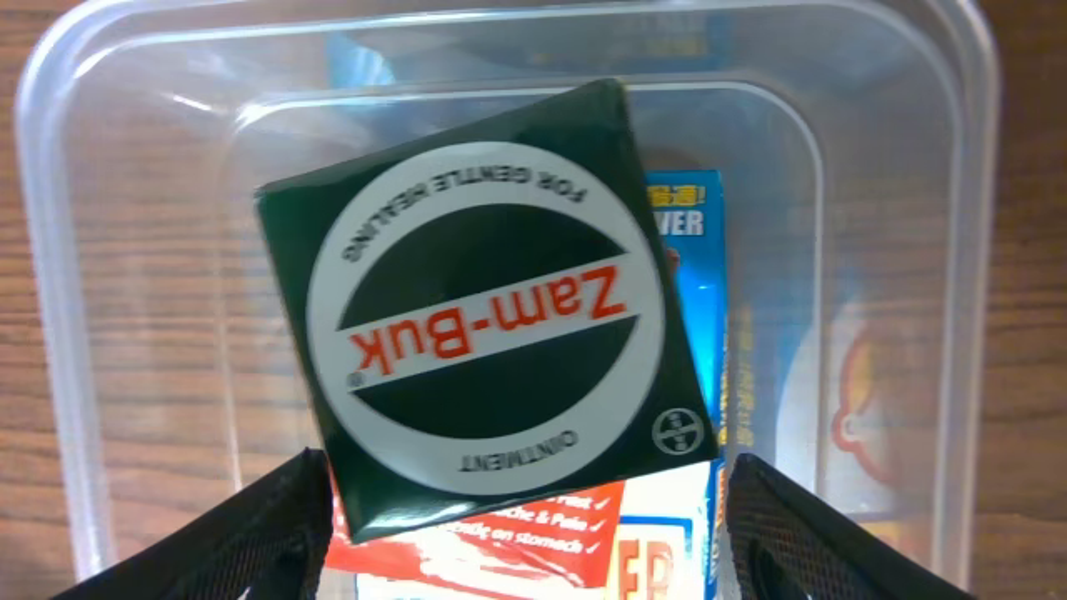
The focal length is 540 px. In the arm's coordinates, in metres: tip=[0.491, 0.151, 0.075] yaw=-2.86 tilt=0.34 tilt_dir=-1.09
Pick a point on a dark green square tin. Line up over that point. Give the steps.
Dark green square tin: at (484, 325)
Spot straight below the gripper: (527, 496)
Offset right in the picture ≈ -0.007 m
Offset up in the picture ≈ 0.031 m
Picture right, in the arm's axes = (cos(yaw), sin(yaw)) = (cos(-2.86), sin(-2.86)) = (-0.961, -0.278)
Picture up, in the arm's axes = (-sin(yaw), cos(yaw)) = (0.278, -0.961)
Move = offset right * picture right + offset up * picture up = -0.007 * (-0.961, -0.278) + 0.031 * (0.278, -0.961) = (0.015, -0.028) m
Goal = tip + move = (0.491, 0.151) + (0.015, -0.028) = (0.506, 0.123) m
Length of the move = sqrt(0.015^2 + (-0.028)^2) = 0.032 m
Lined up before the move (within 0.02 m)? 0.032 >= 0.02, so no
